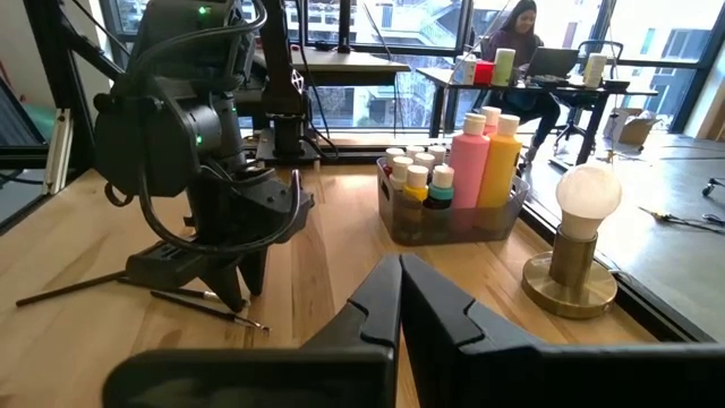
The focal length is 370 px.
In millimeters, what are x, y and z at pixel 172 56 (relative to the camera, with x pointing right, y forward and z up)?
(-145, 268, 108)

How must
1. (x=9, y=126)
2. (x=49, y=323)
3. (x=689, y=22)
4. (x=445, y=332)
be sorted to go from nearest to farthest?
1. (x=445, y=332)
2. (x=49, y=323)
3. (x=9, y=126)
4. (x=689, y=22)

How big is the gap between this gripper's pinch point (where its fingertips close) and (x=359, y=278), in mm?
331

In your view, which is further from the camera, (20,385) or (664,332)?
(664,332)

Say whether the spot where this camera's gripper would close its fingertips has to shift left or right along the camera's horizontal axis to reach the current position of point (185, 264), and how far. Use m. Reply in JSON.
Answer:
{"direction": "left", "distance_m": 0.149}

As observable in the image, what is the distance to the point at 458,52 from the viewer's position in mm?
3504

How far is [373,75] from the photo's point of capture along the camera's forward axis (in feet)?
3.82

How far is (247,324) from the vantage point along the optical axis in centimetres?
35.6

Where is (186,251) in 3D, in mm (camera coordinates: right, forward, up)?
(-139, 276, -36)

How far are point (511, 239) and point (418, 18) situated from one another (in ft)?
11.02

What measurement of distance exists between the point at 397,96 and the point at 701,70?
3.35 m

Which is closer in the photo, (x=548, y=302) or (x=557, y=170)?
(x=548, y=302)

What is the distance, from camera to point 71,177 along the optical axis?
0.62 metres

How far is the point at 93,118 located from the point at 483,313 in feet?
2.61

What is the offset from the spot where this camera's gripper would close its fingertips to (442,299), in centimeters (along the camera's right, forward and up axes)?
(0.4, -3.4, -0.1)

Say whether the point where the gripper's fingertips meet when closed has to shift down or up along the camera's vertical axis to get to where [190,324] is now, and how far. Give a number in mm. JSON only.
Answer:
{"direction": "down", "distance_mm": 98}

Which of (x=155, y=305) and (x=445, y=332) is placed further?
(x=155, y=305)

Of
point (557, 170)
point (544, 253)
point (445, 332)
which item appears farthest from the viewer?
point (557, 170)

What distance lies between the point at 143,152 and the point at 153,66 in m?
0.07

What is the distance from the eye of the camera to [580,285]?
1.313ft

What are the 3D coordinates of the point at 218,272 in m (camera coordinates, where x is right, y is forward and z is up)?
(-0.133, 0.322, -0.061)

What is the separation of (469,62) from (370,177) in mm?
1839

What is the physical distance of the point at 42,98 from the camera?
288.7 centimetres

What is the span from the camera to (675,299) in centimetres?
173.9

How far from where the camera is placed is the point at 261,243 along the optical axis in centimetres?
30.1

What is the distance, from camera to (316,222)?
543mm

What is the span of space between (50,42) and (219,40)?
19.87 inches
